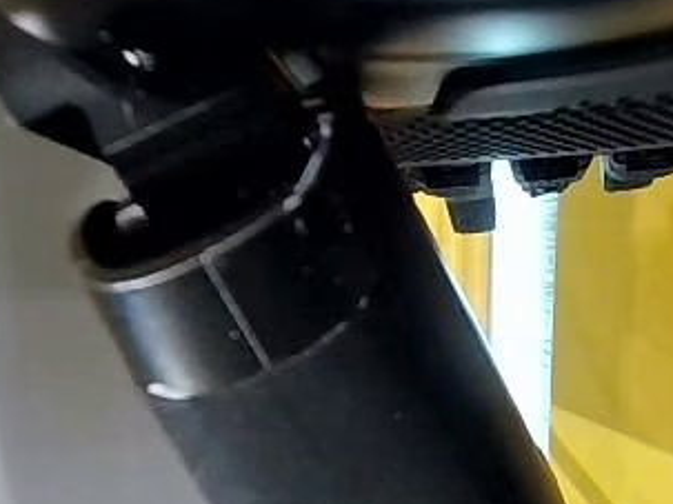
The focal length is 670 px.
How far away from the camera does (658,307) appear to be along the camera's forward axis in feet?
2.052

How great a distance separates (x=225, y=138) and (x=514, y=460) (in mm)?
44

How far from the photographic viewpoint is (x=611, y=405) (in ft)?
2.278

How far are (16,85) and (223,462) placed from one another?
0.037 metres

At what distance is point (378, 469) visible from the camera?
0.064 meters

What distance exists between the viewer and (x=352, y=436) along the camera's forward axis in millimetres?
63

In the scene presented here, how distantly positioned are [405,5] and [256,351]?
1.21 inches

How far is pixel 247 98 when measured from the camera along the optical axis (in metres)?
0.060

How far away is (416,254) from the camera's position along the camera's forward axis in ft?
0.218

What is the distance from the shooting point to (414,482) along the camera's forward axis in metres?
0.065

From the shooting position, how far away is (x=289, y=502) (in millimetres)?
65

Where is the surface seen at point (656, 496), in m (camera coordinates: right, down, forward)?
(0.325, 0.249, 0.616)

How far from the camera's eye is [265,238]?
0.192ft

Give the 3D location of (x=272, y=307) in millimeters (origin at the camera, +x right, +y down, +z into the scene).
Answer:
(-5, 5, 60)

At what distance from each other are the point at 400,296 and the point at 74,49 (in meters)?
0.033

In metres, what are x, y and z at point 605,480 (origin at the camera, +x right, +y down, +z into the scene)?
(0.304, 0.260, 0.700)
